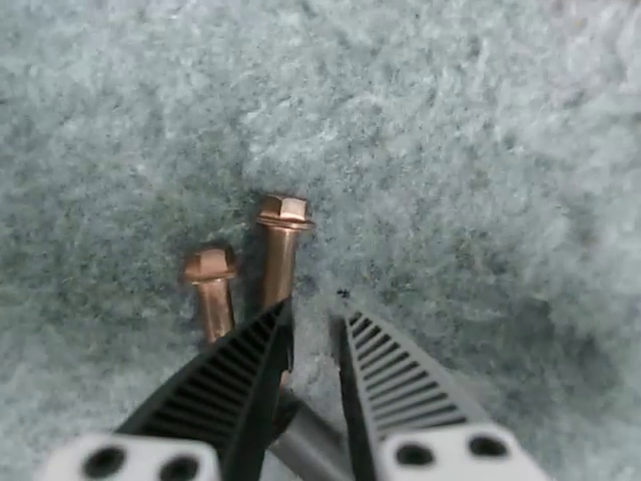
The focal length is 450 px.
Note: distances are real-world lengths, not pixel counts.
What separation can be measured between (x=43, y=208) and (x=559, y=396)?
181 millimetres

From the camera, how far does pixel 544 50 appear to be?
15.0cm

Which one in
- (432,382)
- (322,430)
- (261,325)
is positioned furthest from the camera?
(322,430)

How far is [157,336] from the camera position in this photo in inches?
5.93

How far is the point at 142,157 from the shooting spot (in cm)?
15.0

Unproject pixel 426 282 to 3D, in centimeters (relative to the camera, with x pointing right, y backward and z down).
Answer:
(3.6, -15.1, 1.4)

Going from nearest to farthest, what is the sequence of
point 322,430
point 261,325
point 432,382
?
point 432,382
point 261,325
point 322,430

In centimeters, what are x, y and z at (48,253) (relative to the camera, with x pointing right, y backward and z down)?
(-9.0, -15.0, 0.4)

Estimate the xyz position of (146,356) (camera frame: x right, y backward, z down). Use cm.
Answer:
(-5.8, -15.1, 3.8)

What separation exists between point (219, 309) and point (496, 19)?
5.16 inches

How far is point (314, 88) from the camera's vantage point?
0.492 ft

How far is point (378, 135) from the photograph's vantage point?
0.150 metres

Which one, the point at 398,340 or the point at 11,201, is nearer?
the point at 398,340

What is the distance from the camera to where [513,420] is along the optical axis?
0.491 feet

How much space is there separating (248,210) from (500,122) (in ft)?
0.290

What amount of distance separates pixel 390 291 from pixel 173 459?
95 mm

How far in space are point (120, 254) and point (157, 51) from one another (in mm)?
68

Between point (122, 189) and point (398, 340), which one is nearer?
point (398, 340)

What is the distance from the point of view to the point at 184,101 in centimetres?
15.0

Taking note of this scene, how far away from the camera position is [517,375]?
15.0 centimetres

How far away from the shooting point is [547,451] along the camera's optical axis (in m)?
0.149

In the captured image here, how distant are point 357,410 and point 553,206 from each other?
0.333 ft

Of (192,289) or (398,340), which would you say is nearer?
(398,340)
